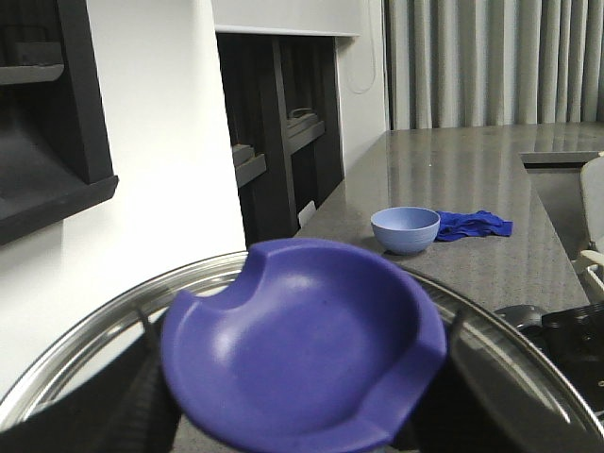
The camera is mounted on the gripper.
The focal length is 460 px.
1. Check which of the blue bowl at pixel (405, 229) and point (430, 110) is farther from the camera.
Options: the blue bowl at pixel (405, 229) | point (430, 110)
point (430, 110)
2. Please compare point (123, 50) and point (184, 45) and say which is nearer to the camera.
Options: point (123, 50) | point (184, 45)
point (123, 50)
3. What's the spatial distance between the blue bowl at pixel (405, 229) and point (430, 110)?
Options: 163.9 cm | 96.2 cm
163.9 cm
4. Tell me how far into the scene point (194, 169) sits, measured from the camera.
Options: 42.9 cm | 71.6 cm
71.6 cm
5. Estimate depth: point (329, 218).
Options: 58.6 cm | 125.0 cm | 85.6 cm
125.0 cm
